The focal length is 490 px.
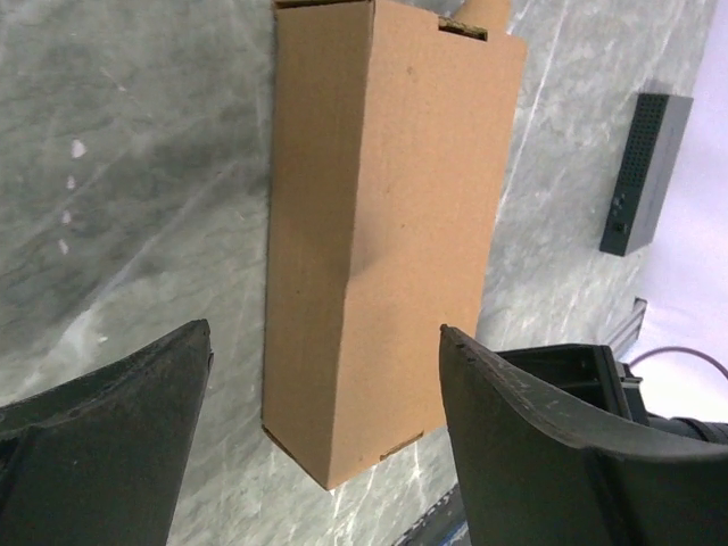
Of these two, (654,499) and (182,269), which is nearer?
(654,499)

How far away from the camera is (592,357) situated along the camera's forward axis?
0.27 meters

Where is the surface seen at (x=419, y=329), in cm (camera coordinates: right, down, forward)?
(2.3, 2.4, 20.8)

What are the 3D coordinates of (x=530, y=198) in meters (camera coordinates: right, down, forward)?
(0.124, -0.055, 0.370)

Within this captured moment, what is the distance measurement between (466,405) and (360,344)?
0.07m

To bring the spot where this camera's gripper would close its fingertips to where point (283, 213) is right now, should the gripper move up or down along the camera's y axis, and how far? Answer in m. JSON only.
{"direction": "up", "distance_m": 0.041}

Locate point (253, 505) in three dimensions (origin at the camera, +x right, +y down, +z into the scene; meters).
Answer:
(-0.057, 0.119, 0.247)

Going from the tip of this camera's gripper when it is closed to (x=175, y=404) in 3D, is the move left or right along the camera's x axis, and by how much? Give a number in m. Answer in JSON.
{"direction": "left", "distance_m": 0.033}

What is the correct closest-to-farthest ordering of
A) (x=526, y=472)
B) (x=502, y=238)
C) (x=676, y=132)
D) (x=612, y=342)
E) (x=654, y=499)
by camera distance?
(x=654, y=499) < (x=526, y=472) < (x=502, y=238) < (x=676, y=132) < (x=612, y=342)

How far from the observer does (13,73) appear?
4.90 inches

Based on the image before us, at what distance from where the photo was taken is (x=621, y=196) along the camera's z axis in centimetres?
50.3

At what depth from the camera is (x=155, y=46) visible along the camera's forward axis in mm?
148

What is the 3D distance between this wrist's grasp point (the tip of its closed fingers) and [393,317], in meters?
0.05

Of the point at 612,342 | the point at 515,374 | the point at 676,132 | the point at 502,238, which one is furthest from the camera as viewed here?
the point at 612,342

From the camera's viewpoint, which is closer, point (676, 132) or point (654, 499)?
point (654, 499)

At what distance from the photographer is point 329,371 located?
18.6cm

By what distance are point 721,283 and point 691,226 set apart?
89mm

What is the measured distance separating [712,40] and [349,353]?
700 mm

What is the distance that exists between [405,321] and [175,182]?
101 millimetres

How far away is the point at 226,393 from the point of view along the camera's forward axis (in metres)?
0.21

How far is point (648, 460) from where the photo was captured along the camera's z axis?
0.05 metres

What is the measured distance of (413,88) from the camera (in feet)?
0.54

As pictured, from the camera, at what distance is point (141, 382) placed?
0.10 metres

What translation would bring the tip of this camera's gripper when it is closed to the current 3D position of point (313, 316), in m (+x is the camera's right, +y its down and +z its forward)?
(-0.007, -0.002, 0.037)

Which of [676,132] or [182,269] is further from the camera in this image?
[676,132]

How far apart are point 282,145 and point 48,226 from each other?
82mm

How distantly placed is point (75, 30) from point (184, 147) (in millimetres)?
45
